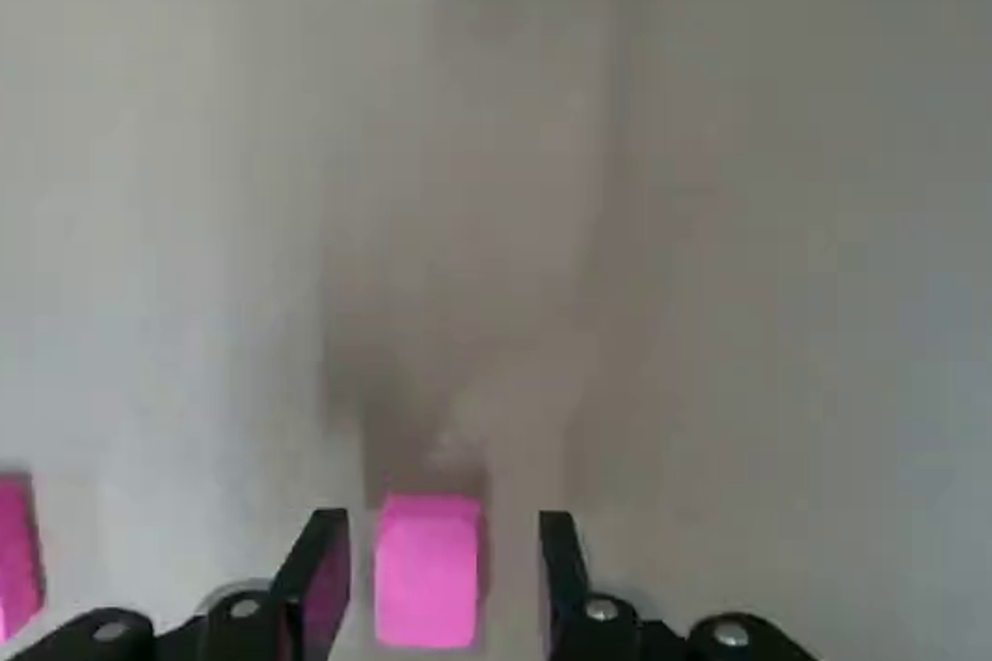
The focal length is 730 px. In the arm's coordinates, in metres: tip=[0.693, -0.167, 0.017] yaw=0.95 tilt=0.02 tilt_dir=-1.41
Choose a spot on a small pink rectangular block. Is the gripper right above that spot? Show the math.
Small pink rectangular block: at (425, 572)
Going straight down, the gripper lands at: (448, 529)
Offset right in the image ≈ -0.006 m
Offset up in the image ≈ -0.010 m
Image right, in the arm's axes = (cos(yaw), sin(yaw)) = (cos(0.95), sin(0.95)) = (0.582, 0.813)
Image up, in the arm's axes = (-sin(yaw), cos(yaw)) = (-0.813, 0.582)
Move = offset right · image right + offset up · image up = -0.006 · (0.582, 0.813) + (-0.010) · (-0.813, 0.582) = (0.005, -0.011) m
Target = tip + move = (0.693, -0.167) + (0.005, -0.011) = (0.698, -0.178) m
Distance to move = √(0.005² + (-0.011)²) = 0.012 m
Lined up (within 0.02 m)? 0.012 < 0.02, so yes
